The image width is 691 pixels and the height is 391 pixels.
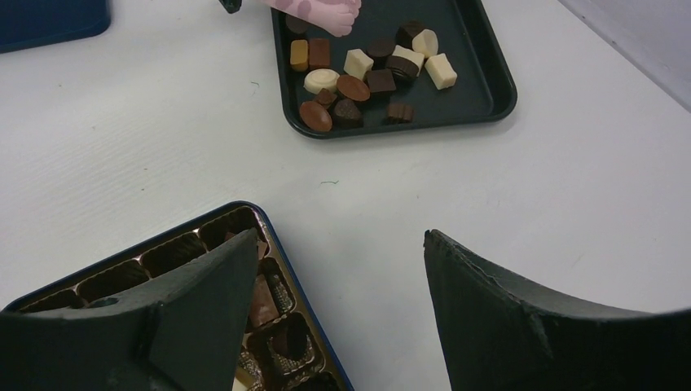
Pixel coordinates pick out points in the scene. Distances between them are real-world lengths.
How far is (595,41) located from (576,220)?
0.248 metres

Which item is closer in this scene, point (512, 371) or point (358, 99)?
point (512, 371)

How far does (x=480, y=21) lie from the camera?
403mm

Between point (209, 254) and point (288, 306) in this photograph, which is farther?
point (288, 306)

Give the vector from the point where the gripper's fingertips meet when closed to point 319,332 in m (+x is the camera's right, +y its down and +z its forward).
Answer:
(-0.015, 0.075, 0.088)

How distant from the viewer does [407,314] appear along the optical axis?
0.296 meters

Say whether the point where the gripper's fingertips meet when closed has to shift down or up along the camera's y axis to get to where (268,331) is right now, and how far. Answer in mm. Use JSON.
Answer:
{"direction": "down", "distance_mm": 79}

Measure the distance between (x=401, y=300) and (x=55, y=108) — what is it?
376 millimetres

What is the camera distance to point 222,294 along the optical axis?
10.4 centimetres

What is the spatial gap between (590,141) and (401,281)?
10.34 inches

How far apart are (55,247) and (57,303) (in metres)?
0.082

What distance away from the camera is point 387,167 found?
34.5cm

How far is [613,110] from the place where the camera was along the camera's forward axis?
0.395 meters

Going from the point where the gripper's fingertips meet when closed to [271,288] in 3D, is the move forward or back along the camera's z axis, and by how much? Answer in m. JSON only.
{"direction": "forward", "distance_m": 0.132}

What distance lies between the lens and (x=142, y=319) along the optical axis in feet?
0.208

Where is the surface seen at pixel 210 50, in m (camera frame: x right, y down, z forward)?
(-0.144, -0.158, 0.380)

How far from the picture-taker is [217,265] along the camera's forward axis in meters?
0.101

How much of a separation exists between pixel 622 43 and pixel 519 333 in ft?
1.714

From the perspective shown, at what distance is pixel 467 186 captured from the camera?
34.5cm

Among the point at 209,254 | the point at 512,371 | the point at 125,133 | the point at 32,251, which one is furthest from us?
the point at 125,133

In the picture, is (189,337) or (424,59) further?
(424,59)

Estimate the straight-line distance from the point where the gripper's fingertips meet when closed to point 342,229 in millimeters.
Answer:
170

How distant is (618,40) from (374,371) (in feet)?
1.584

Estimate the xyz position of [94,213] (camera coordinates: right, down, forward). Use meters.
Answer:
(-0.218, 0.015, 0.306)

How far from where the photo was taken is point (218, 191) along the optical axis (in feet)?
1.059

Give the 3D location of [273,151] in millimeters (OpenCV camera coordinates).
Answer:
(-68, -44, 342)

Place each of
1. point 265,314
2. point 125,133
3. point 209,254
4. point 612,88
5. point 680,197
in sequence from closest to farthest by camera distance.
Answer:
point 209,254, point 265,314, point 125,133, point 680,197, point 612,88
